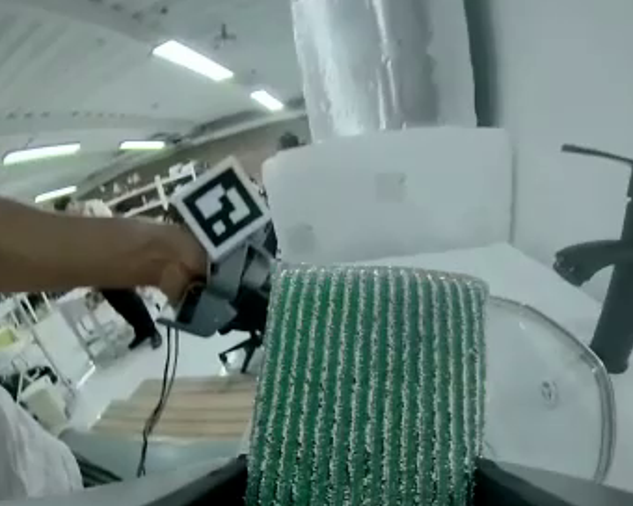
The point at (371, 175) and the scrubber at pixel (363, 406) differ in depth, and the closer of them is the scrubber at pixel (363, 406).
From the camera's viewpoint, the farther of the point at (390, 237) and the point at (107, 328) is the point at (107, 328).
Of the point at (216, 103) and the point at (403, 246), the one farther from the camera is the point at (216, 103).
